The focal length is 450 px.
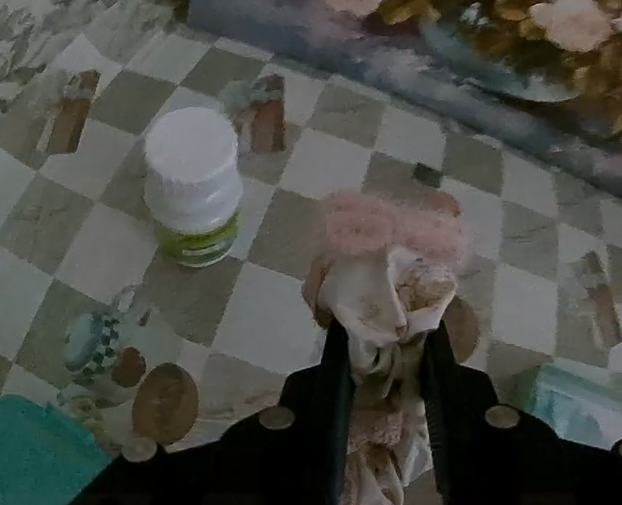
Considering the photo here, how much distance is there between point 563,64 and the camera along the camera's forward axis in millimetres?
336

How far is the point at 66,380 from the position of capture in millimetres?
250

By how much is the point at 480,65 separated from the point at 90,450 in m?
0.414

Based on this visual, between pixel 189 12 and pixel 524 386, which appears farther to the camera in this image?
pixel 189 12

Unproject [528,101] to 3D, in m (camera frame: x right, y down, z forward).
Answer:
(0.207, -0.145, 0.373)

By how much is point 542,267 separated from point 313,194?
0.204m

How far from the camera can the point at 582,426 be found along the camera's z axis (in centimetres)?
25.8

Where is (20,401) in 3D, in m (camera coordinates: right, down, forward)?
(-0.138, 0.070, 0.167)

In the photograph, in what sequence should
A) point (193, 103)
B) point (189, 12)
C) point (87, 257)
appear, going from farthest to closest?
point (189, 12) > point (193, 103) > point (87, 257)

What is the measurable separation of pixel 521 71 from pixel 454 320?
0.241 m

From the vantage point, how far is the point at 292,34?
1.294 feet

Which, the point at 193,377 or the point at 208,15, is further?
the point at 208,15

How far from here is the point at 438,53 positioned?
369 mm

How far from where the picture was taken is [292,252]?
1.047 feet

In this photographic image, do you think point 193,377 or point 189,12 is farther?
point 189,12

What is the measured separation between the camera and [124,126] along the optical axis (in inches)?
13.46

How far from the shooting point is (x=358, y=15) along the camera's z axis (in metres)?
0.364

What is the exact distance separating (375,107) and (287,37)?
4.44 inches

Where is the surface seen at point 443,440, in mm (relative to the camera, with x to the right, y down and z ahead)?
(25, 38, 81)

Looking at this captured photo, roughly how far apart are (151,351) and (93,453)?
0.110 m

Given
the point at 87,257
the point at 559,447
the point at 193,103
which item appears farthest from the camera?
the point at 193,103

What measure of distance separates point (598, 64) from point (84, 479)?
482mm

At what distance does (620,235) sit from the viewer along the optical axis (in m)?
0.380
